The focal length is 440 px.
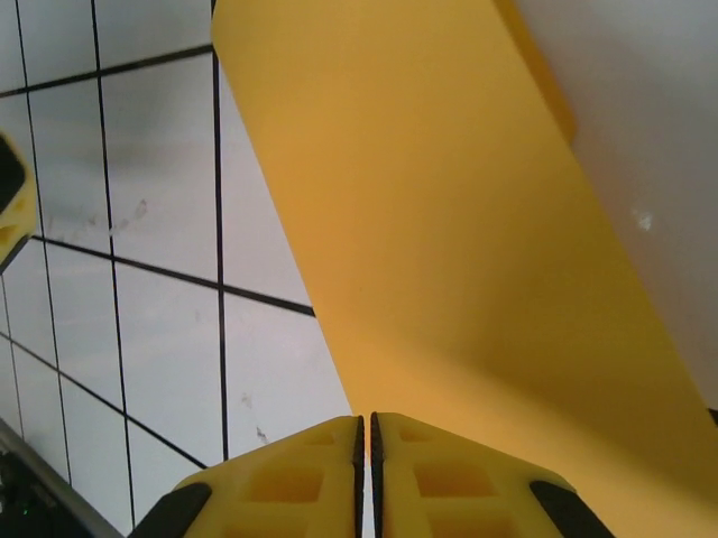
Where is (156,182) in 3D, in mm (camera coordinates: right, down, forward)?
(-99, -45, 217)

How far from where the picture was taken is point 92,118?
245 mm

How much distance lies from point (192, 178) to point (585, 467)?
183 mm

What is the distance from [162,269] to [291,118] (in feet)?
0.389

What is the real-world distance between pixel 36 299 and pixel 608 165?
1.276 feet

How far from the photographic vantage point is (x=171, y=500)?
0.060 metres

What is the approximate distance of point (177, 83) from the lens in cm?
19.6

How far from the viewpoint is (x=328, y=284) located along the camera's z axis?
15.1cm

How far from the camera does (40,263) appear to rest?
32.1cm

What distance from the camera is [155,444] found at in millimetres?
258

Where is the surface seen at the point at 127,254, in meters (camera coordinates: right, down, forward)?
(-0.128, -0.010, 0.244)

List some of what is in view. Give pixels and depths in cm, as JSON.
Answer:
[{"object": "sheet", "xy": [449, 224], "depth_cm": 11.8}]

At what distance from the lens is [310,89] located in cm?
14.4

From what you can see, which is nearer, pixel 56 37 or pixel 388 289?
pixel 388 289

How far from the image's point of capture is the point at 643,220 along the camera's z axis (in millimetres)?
102

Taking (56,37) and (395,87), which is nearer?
(395,87)

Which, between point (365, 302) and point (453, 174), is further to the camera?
point (365, 302)

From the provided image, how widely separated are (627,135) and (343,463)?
0.311ft
